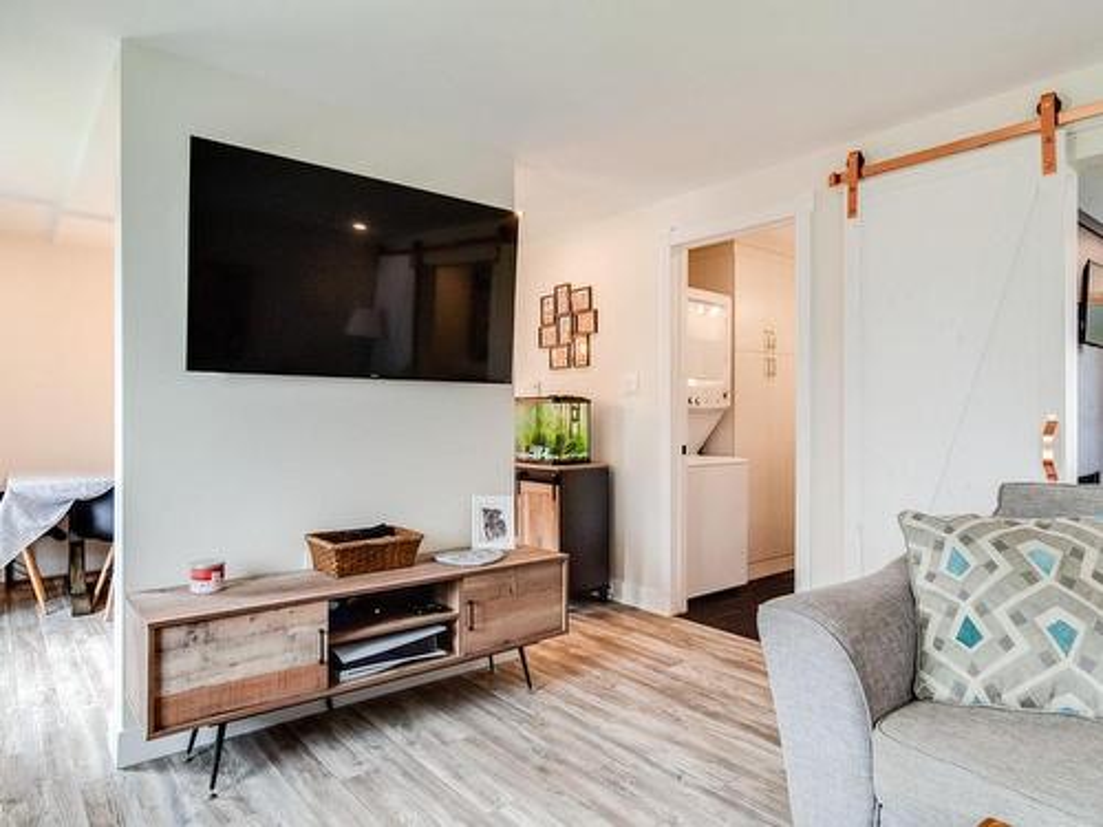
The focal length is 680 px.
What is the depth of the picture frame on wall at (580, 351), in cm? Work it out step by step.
Opposite edges: (582, 335), (580, 368)
Real size ≈ 20.8 cm
Size in the image = √((582 − 580)² + (368 − 335)²) = 33 px
Depth = focal length × real size / size in the image = 680 × 20.8 / 33 = 428.6 cm
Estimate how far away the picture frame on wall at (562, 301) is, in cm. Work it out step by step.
Opposite edges: (562, 283), (562, 315)
Real size ≈ 20.9 cm
Size in the image = 315 − 283 = 32 px
Depth = focal length × real size / size in the image = 680 × 20.9 / 32 = 444.1 cm
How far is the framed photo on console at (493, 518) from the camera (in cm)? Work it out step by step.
Opposite edges: (493, 494), (493, 548)
Real size ≈ 22.6 cm
Size in the image = 548 − 494 = 54 px
Depth = focal length × real size / size in the image = 680 × 22.6 / 54 = 284.6 cm
